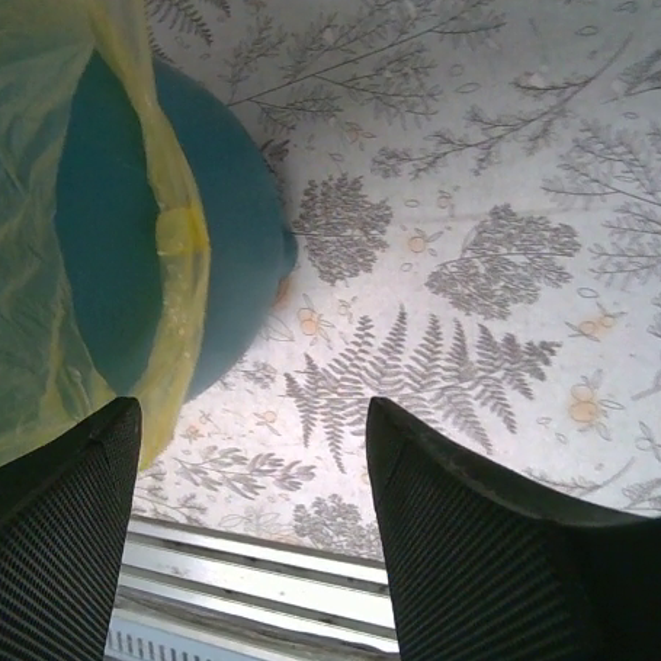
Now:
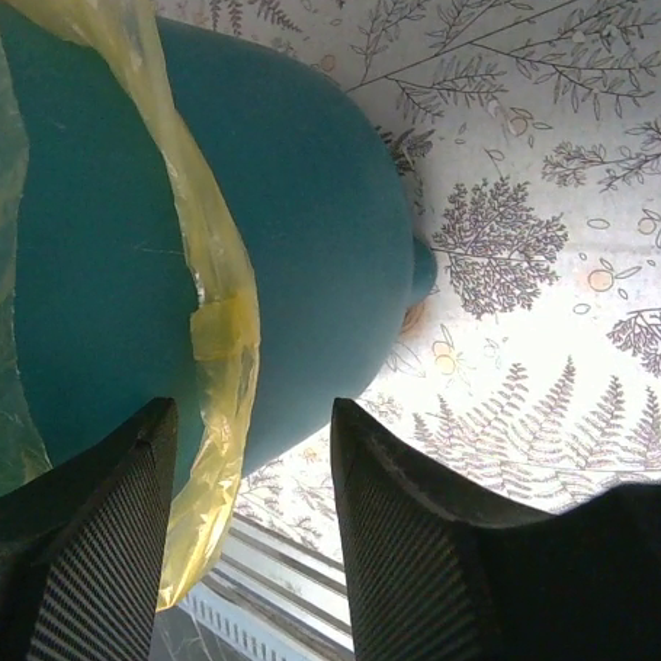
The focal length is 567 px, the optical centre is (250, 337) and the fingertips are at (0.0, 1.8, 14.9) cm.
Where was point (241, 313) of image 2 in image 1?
[193, 222]
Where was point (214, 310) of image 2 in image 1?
[173, 214]
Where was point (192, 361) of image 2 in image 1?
[156, 262]
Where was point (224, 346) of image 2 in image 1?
[182, 244]
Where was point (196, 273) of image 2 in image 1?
[158, 190]
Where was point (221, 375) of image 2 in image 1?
[180, 266]
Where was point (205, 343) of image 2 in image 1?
[167, 241]
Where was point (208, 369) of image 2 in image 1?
[169, 264]
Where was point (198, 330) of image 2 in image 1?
[161, 230]
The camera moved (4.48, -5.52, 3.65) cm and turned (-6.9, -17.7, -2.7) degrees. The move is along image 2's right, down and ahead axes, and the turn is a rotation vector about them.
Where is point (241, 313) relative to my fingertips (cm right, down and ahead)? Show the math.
Match in image 1: (193, 222)
Lens distortion: small
With the camera's turn undone = (193, 222) rotated by (6.9, 17.7, 2.7) degrees = (379, 147)
Shift in y = 147 - 313 = -166 px
Pixels from centre = 147 - 337 = -190 px
Depth = (focal length × move down - pixels from centre × move ahead) / shift = (567 × (-5.52) - (-190) × 3.65) / (-166) = (-3129.84 - (-693.5)) / (-166) = -2436.34 / (-166) = 14.7 cm
Right of the camera = (x - centre x) × depth / focal length = (241 - 250) × 14.7 / 567 = -0.2 cm
Down from the camera = (y - centre y) × depth / focal length = (313 - 337) × 14.7 / 567 = -0.6 cm
From the fingertips = (right, down, depth) - fingertips = (-0.2, -0.6, 14.7) - (0.0, 1.8, 14.9) = (-0.2, -2.4, -0.2) cm
Is that point where the fingertips would close? no
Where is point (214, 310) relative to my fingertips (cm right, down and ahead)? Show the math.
Match in image 1: (173, 214)
Lens distortion: small
With the camera's turn undone = (173, 214) rotated by (6.9, 17.7, 2.7) degrees = (358, 139)
Shift in y = 139 - 310 = -171 px
Pixels from centre = 139 - 337 = -198 px
Depth = (focal length × move down - pixels from centre × move ahead) / shift = (567 × (-5.52) - (-198) × 3.65) / (-171) = (-3129.84 - (-722.7)) / (-171) = -2407.14 / (-171) = 14.1 cm
Right of the camera = (x - centre x) × depth / focal length = (214 - 250) × 14.1 / 567 = -0.9 cm
Down from the camera = (y - centre y) × depth / focal length = (310 - 337) × 14.1 / 567 = -0.7 cm
From the fingertips = (right, down, depth) - fingertips = (-0.9, -0.7, 14.1) - (0.0, 1.8, 14.9) = (-0.9, -2.5, -0.8) cm
Is that point where the fingertips would close? no
